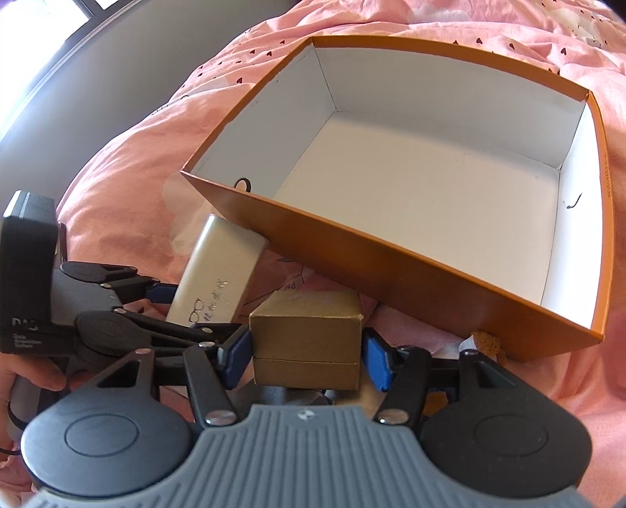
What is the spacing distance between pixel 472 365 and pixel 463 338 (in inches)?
5.68

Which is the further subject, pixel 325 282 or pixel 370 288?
pixel 325 282

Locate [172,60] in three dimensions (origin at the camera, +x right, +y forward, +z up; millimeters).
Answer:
(-681, 1088, 1018)

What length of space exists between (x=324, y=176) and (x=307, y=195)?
1.20 inches

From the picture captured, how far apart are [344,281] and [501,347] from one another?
138mm

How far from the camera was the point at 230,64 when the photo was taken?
465 mm

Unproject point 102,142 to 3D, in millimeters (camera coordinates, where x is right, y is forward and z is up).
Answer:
(-944, 1009, 556)

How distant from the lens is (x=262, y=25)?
54.7cm

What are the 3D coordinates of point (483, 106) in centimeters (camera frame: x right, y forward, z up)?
(17.5, 22.5, 15.8)

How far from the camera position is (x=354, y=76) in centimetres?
28.0

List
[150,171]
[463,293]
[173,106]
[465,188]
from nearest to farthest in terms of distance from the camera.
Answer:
[463,293] < [465,188] < [150,171] < [173,106]

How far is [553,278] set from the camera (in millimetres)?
177

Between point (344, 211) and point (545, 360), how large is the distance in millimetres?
230

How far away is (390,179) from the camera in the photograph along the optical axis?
0.941 ft

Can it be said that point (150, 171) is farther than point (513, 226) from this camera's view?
Yes

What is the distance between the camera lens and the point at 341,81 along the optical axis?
29.6 centimetres

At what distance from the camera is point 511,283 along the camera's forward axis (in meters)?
0.20

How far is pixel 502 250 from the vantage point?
219 millimetres

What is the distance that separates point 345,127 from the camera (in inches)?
13.18

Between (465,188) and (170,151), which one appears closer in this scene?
(465,188)

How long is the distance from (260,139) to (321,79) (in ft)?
0.39

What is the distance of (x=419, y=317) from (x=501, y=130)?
21.8cm

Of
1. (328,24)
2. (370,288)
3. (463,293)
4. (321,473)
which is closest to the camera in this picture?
(321,473)
